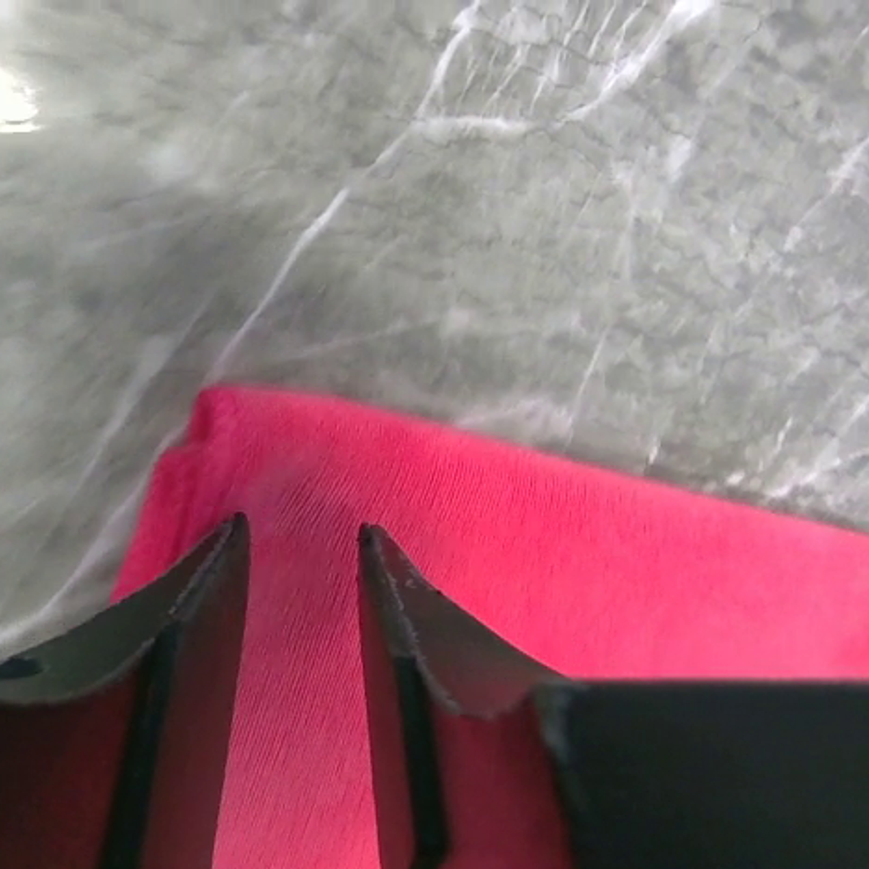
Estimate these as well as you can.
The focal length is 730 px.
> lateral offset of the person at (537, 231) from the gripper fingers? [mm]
No person in this image
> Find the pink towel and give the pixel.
(575, 561)
